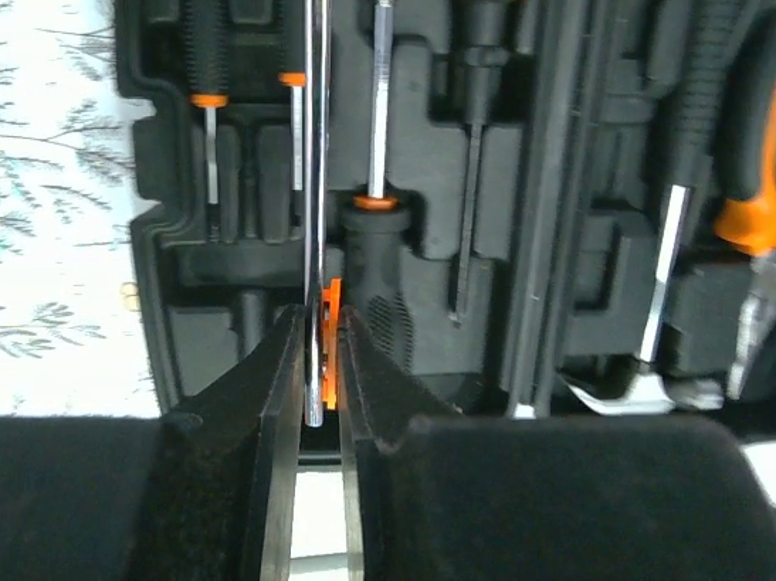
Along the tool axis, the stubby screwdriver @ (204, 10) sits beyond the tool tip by 88 millimeters.
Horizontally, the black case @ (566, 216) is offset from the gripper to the right.
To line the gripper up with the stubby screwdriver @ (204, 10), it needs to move 36 millimeters to the left.
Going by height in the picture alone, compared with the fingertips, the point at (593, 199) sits higher.
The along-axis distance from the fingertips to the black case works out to 55 millimeters.
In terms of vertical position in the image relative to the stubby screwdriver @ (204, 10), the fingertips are further down.
